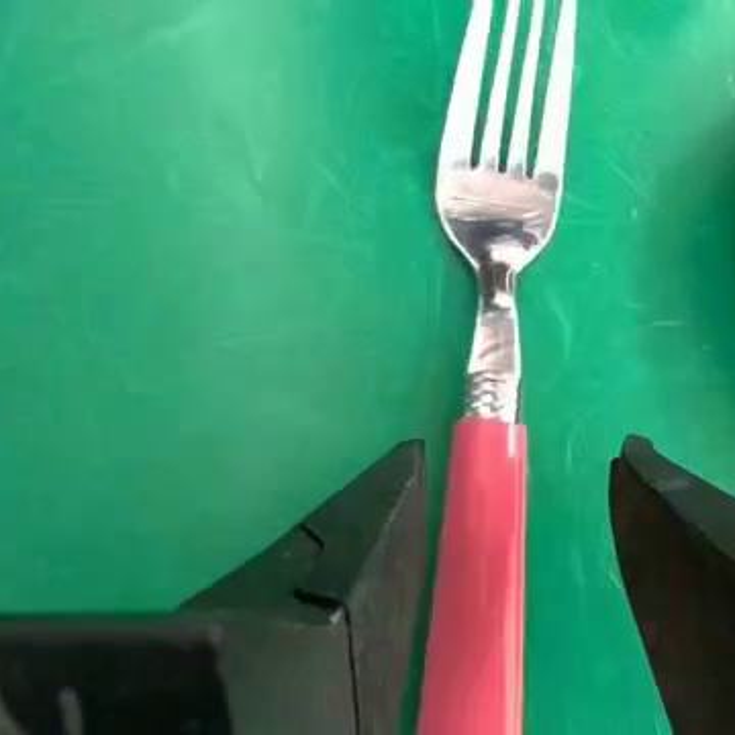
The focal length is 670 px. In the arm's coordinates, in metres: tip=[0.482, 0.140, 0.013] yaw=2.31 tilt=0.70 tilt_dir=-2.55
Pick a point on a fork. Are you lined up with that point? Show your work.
Fork: pixel (499, 192)
Going straight down, the gripper lands at: (521, 486)
Error right in the picture ≈ -0.003 m
Error up in the picture ≈ 0.062 m
Picture right, in the arm's axes = (cos(yaw), sin(yaw)) = (cos(2.31), sin(2.31)) = (-0.674, 0.739)
Picture up, in the arm's axes = (-sin(yaw), cos(yaw)) = (-0.739, -0.674)
Move = error right × picture right + error up × picture up = -0.003 × (-0.674, 0.739) + 0.062 × (-0.739, -0.674) = (-0.044, -0.044) m
Goal = tip + move = (0.482, 0.140) + (-0.044, -0.044) = (0.438, 0.096) m
Distance to move = √((-0.044)² + (-0.044)²) = 0.062 m
Lined up (within 0.02 m)? 0.062 ≥ 0.02, so no
